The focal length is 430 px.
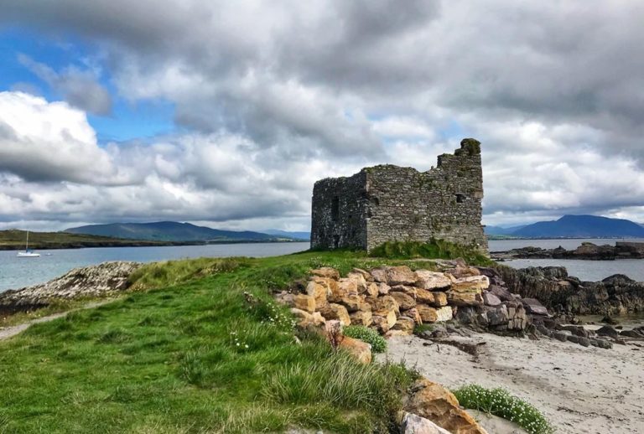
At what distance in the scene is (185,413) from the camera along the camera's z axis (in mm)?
6125

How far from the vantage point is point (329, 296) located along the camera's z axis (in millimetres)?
19359

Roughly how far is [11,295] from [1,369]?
61.5ft

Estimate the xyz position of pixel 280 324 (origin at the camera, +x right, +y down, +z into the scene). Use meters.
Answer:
(-1.12, 2.90, 11.68)

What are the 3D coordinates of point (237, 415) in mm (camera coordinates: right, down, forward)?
(-1151, 2709, 5922)

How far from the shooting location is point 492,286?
26.7 meters

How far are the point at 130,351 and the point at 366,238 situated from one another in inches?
833

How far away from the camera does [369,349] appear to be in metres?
10.7

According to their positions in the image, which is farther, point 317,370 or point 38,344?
point 38,344

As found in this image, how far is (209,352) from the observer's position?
8.70 meters

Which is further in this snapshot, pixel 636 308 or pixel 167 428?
pixel 636 308

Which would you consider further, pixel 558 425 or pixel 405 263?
pixel 405 263

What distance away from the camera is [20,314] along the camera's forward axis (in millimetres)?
18250

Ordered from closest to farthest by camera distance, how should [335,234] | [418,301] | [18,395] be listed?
[18,395] < [418,301] < [335,234]

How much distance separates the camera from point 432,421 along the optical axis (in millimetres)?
6836

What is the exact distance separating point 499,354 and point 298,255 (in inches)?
640

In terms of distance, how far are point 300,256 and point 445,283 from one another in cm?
1018

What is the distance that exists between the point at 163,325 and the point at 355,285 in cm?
1073

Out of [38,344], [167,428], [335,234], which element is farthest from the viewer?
[335,234]

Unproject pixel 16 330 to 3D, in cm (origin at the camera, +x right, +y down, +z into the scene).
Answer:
(-1002, 373, 1422)

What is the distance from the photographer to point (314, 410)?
6305 mm

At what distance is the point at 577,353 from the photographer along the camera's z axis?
1927cm

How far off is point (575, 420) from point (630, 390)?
4782 millimetres
